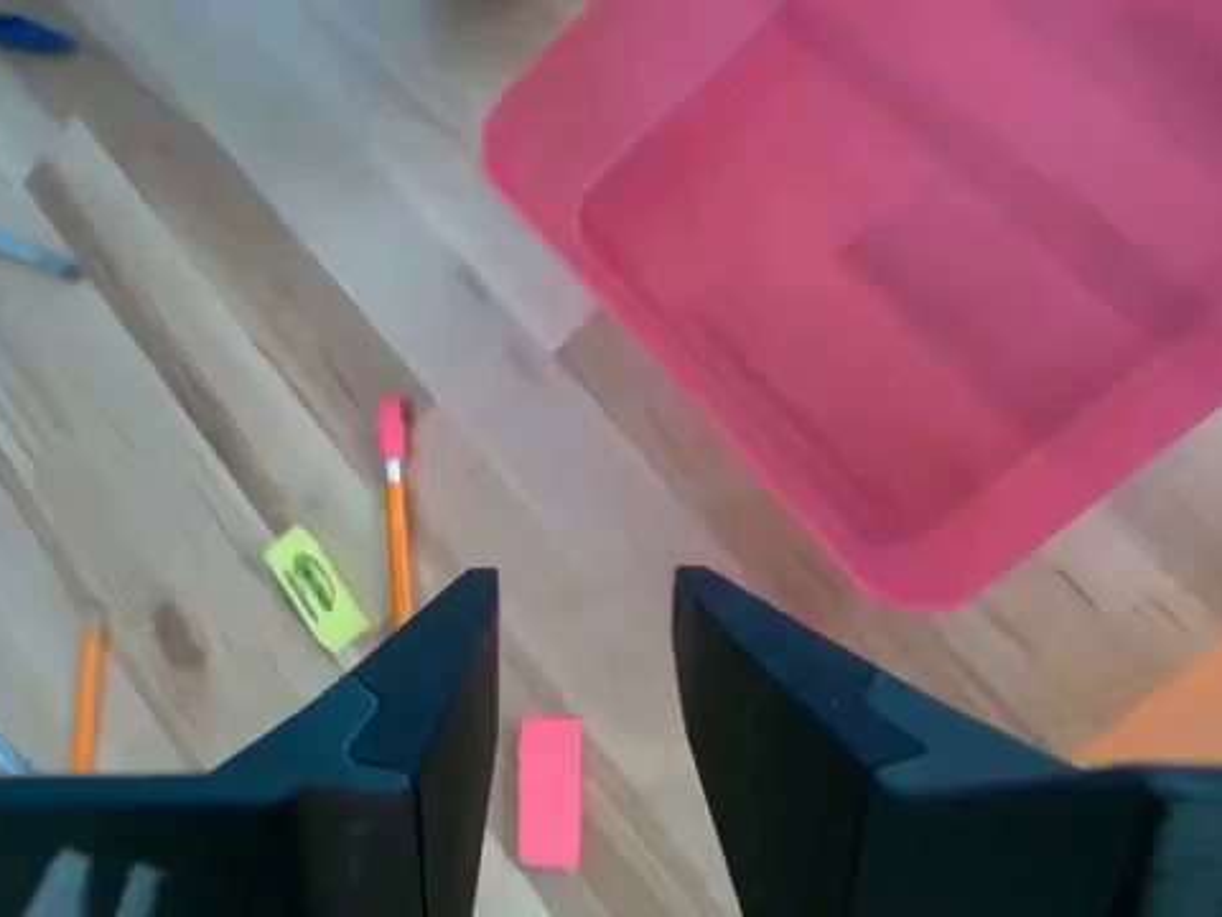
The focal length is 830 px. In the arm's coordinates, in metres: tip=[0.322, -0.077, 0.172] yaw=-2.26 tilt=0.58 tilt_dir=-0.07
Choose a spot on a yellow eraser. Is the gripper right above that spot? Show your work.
Yellow eraser: pixel (314, 584)
Spot straight below the gripper: (738, 569)
Gap right in the image ≈ -0.161 m
Gap up in the image ≈ -0.009 m
Image right, in the arm's axes = (cos(yaw), sin(yaw)) = (cos(-2.26), sin(-2.26)) = (-0.636, -0.772)
Image up, in the arm's axes = (-sin(yaw), cos(yaw)) = (0.772, -0.636)
Move = gap right × image right + gap up × image up = -0.161 × (-0.636, -0.772) + (-0.009) × (0.772, -0.636) = (0.095, 0.130) m
Target = tip + move = (0.322, -0.077) + (0.095, 0.130) = (0.417, 0.053) m
Length of the move = √(0.095² + 0.130²) = 0.161 m
Lined up (within 0.02 m)? 0.161 ≥ 0.02, so no
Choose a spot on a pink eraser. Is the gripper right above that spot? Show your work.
Pink eraser: pixel (548, 790)
Spot straight below the gripper: (738, 569)
Gap right in the image ≈ -0.067 m
Gap up in the image ≈ -0.078 m
Image right, in the arm's axes = (cos(yaw), sin(yaw)) = (cos(-2.26), sin(-2.26)) = (-0.636, -0.772)
Image up, in the arm's axes = (-sin(yaw), cos(yaw)) = (0.772, -0.636)
Move = gap right × image right + gap up × image up = -0.067 × (-0.636, -0.772) + (-0.078) × (0.772, -0.636) = (-0.018, 0.101) m
Target = tip + move = (0.322, -0.077) + (-0.018, 0.101) = (0.304, 0.024) m
Length of the move = √((-0.018)² + 0.101²) = 0.103 m
Lined up (within 0.02 m)? 0.103 ≥ 0.02, so no
